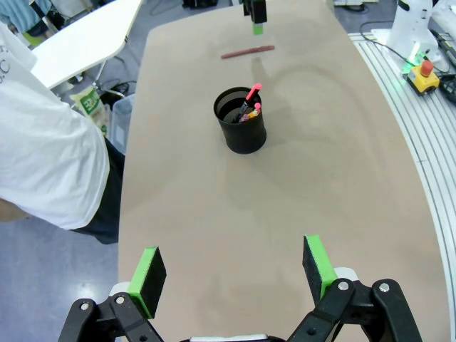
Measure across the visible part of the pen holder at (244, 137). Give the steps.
True size ≈ 12.5 cm
Opposite edges: (229, 89), (254, 151)
Apparent size = √((254 - 229)² + (151 - 89)²) = 67 px
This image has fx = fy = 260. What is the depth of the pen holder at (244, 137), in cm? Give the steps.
Distance = focal length × true size / apparent size = 260 × 12.5 / 67 = 48.5 cm
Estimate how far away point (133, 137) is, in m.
0.580
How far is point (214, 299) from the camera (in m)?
0.399
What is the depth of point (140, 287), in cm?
10.9
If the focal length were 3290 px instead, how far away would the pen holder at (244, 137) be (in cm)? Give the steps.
Distance = focal length × true size / apparent size = 3290 × 12.5 / 67 = 613.8 cm
